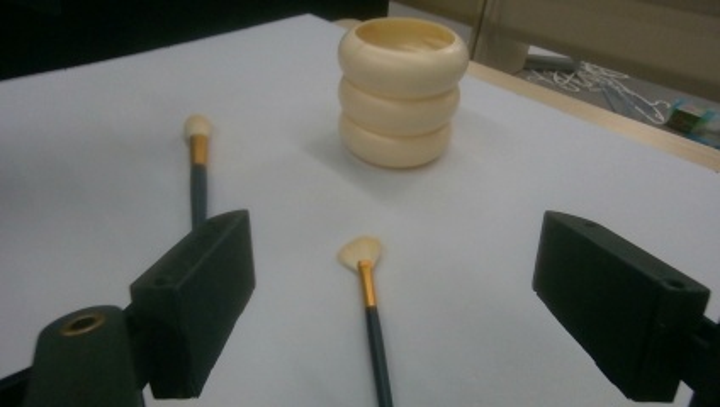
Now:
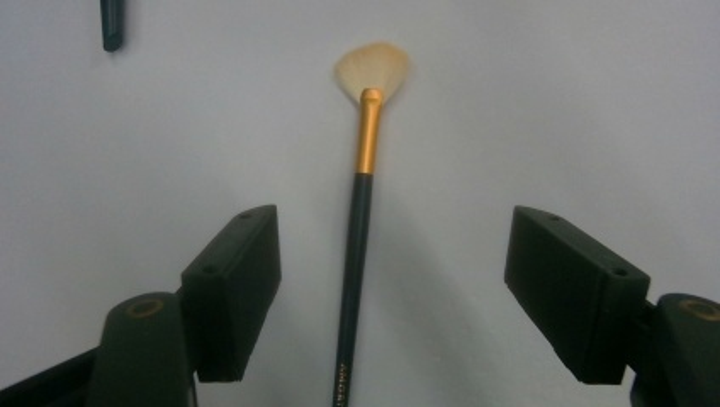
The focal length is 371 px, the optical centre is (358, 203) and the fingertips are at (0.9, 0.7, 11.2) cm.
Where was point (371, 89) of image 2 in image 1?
[362, 260]
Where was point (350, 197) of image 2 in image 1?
[365, 327]
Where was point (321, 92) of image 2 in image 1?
[331, 269]
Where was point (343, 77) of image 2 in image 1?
[343, 258]
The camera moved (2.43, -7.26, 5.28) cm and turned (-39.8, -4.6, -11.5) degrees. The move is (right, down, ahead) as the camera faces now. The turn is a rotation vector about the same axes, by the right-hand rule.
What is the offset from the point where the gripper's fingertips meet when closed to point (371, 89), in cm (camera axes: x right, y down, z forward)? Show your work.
Same point in image 1: (362, 260)
Lens distortion: small
Corrected for the turn = (362, 260) rotated by (39.8, 4.6, 11.5) degrees = (412, -16)
Disparity in y = -16 − 89 = -105 px
Pixels from centre = -16 − 203 = -219 px
Depth = (focal length × move down − pixels from centre × move ahead) / disparity = (371 × (-7.26) − (-219) × 5.28) / (-105) = (-2693.46 − (-1156.32)) / (-105) = -1537.14 / (-105) = 14.6 cm
Right of the camera = (x − centre x) × depth / focal length = (371 − 358) × 14.6 / 371 = 0.5 cm
Down from the camera = (y − centre y) × depth / focal length = (89 − 203) × 14.6 / 371 = -4.5 cm
Offset = (right, down, depth) − fingertips = (0.5, -4.5, 14.6) − (0.9, 0.7, 11.2) = (-0.4, -5.2, 3.4) cm
Between the fingers? no
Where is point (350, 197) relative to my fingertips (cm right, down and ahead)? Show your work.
Same point in image 1: (365, 327)
Lens distortion: small
Corrected for the turn = (365, 327) rotated by (39.8, 4.6, 11.5) degrees = (398, 62)
Disparity in y = 62 − 197 = -135 px
Pixels from centre = 62 − 203 = -141 px
Depth = (focal length × move down − pixels from centre × move ahead) / disparity = (371 × (-7.26) − (-141) × 5.28) / (-135) = (-2693.46 − (-744.48)) / (-135) = -1948.98 / (-135) = 14.4 cm
Right of the camera = (x − centre x) × depth / focal length = (350 − 358) × 14.4 / 371 = -0.3 cm
Down from the camera = (y − centre y) × depth / focal length = (197 − 203) × 14.4 / 371 = -0.2 cm
Offset = (right, down, depth) − fingertips = (-0.3, -0.2, 14.4) − (0.9, 0.7, 11.2) = (-1.2, -0.9, 3.2) cm
Between the fingers? no
